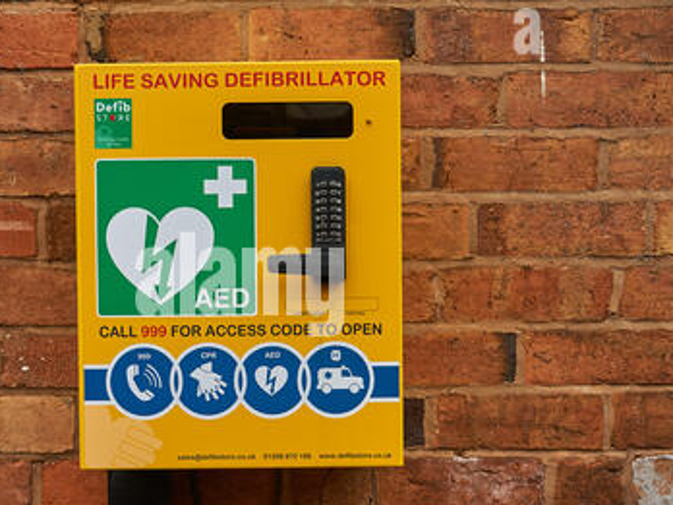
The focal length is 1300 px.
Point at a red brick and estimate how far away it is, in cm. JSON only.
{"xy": [519, 422], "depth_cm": 171.9}
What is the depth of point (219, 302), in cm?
152.0
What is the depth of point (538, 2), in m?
1.71
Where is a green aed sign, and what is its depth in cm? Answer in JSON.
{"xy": [176, 237], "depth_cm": 151.3}
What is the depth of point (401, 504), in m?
1.73
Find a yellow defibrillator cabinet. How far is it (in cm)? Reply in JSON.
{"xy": [238, 266], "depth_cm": 151.6}
